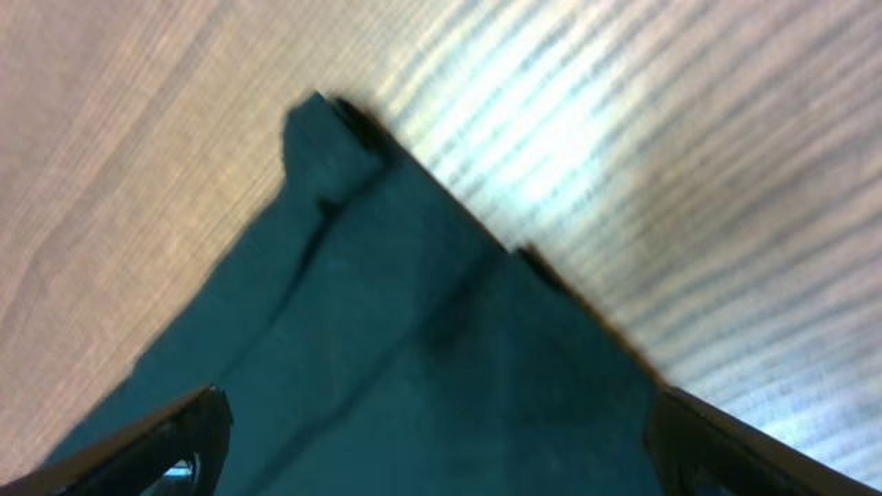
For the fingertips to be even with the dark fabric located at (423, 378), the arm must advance 8.0 centimetres.
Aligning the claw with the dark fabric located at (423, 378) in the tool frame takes 0.6 centimetres left and 6.1 centimetres down.
